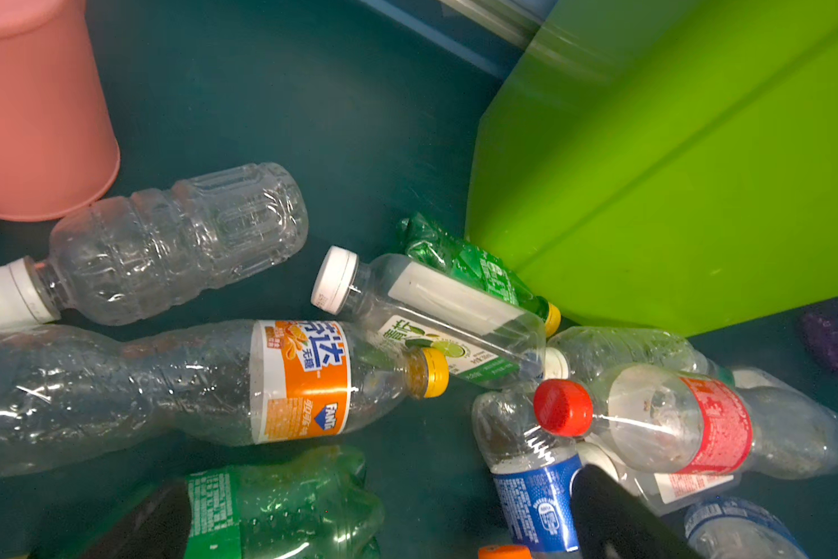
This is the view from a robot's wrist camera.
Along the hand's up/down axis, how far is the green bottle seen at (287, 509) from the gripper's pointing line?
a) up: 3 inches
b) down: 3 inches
b)
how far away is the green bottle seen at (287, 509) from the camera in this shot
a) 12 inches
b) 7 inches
b)
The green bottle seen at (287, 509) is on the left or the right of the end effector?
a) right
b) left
b)
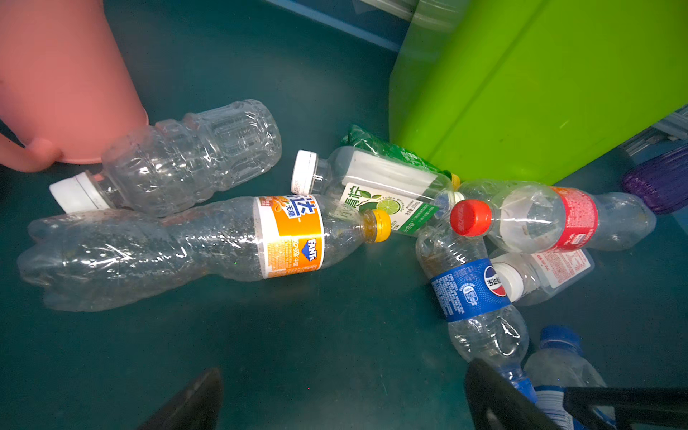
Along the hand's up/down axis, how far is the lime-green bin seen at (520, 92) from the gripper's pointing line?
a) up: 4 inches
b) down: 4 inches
a)
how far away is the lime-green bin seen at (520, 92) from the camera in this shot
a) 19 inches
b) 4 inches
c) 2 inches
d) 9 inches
d)
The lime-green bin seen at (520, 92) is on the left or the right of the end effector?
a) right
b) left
a)
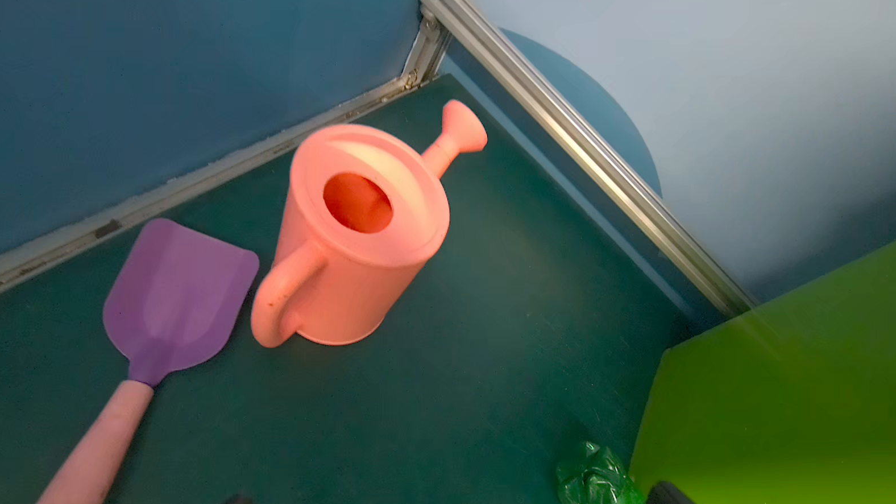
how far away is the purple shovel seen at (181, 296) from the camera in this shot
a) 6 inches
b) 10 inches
b)
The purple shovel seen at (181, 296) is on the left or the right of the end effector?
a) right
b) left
b)
